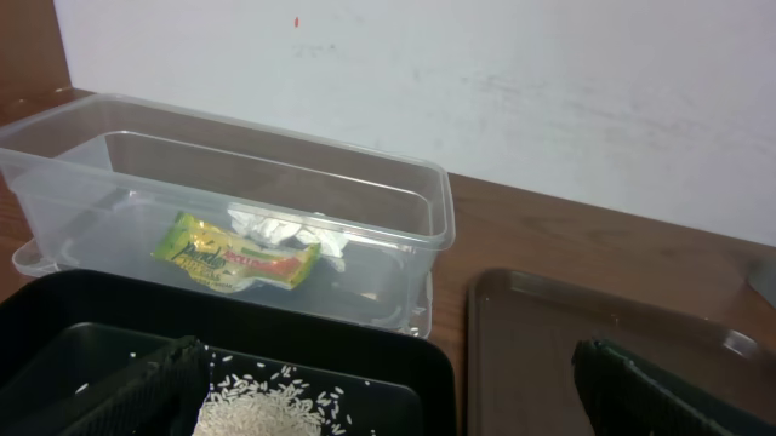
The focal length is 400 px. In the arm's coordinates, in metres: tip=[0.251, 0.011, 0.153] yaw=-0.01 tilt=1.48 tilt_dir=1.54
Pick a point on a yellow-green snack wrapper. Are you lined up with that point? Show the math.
Yellow-green snack wrapper: at (222, 259)
Where the gripper would land if lowered straight down: below the image
Offset right in the image ≈ -0.098 m
Offset up in the image ≈ 0.161 m
Image right, in the arm's axes = (cos(yaw), sin(yaw)) = (cos(-0.01), sin(-0.01)) = (1.000, -0.010)
Image up, in the arm's axes = (-sin(yaw), cos(yaw)) = (0.010, 1.000)
Move = offset right × image right + offset up × image up = -0.098 × (1.000, -0.010) + 0.161 × (0.010, 1.000) = (-0.096, 0.162) m
New position = tip + move = (0.251, 0.011) + (-0.096, 0.162) = (0.155, 0.173) m
Length of the move = √((-0.096)² + 0.162²) = 0.188 m
Lined up (within 0.02 m)? 0.188 ≥ 0.02, so no
